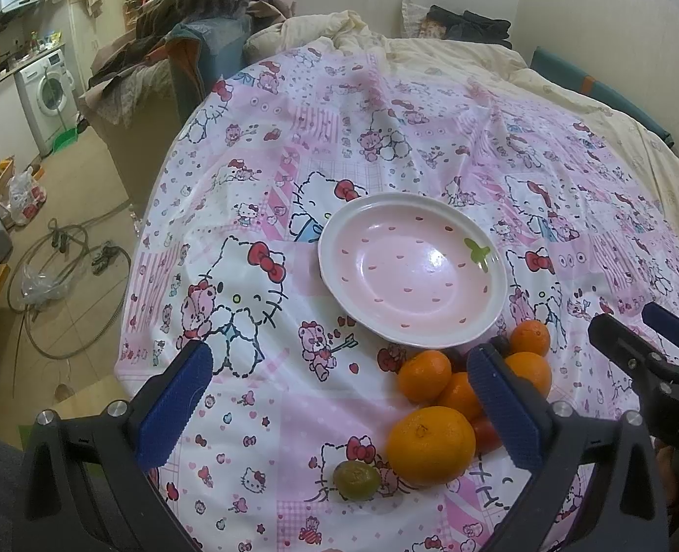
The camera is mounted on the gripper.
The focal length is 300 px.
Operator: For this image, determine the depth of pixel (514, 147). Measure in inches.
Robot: It's 18.0 inches away.
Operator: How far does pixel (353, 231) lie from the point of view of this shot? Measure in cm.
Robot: 32.8 centimeters.
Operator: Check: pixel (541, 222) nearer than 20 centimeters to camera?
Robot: no
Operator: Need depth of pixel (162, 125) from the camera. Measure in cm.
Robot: It's roughly 59.7 centimeters from the lens.
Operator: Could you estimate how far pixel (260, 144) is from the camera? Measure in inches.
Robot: 15.7 inches or so.
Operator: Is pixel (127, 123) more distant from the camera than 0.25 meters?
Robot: yes
